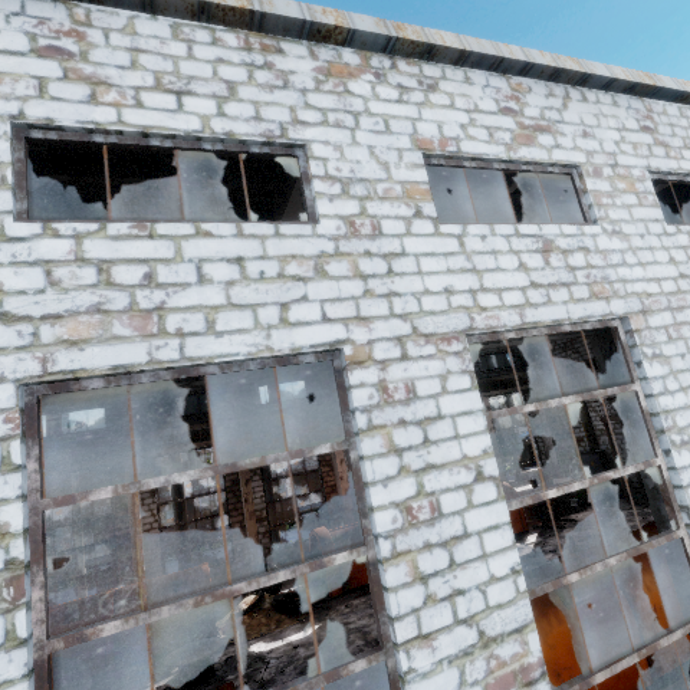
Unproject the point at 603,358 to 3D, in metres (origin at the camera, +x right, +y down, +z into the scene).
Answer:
(4.49, 0.23, 7.73)

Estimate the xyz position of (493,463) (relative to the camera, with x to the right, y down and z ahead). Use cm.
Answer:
(173, 136, 524)

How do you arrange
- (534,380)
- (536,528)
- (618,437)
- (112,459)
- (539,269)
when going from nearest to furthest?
1. (539,269)
2. (112,459)
3. (536,528)
4. (618,437)
5. (534,380)

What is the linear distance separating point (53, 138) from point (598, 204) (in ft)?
23.8

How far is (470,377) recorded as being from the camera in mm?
5435

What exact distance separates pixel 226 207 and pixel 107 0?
506 centimetres

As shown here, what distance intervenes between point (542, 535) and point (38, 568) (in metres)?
20.2

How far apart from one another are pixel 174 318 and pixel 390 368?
90.1 inches

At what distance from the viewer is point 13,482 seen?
385cm

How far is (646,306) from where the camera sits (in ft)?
22.1

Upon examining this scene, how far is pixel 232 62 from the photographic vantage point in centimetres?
549

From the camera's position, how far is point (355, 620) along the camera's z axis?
1474cm

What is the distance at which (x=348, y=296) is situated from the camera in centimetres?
519

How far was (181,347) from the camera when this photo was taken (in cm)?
450

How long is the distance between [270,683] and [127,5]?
46.4 feet

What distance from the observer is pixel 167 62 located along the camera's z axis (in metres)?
5.22

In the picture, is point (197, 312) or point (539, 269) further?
point (539, 269)

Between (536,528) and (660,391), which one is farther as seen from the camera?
(536,528)

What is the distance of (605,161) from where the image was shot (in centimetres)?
730

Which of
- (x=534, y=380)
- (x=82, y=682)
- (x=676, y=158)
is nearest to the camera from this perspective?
(x=676, y=158)

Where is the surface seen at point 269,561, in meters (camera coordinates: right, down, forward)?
(-3.35, 9.75, 21.21)

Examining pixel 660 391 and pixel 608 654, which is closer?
pixel 660 391

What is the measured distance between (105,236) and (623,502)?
2461 cm
